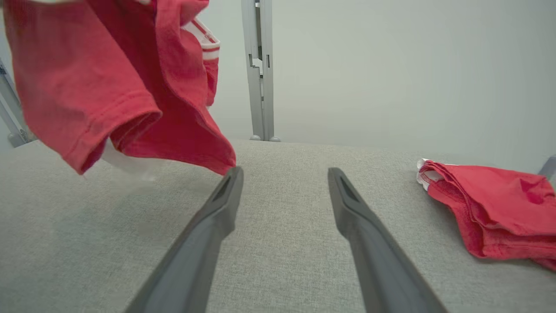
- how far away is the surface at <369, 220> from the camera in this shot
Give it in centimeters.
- Roughly 7.3 centimeters.
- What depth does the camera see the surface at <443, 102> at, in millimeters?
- Roughly 620 millimeters.
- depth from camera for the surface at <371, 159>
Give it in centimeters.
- Roughly 36.8 centimeters.
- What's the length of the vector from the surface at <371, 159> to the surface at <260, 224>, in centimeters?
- Roughly 23.0 centimeters.
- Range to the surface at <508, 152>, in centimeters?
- Roughly 66.1 centimeters.
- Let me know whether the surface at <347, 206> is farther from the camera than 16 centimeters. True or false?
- False.
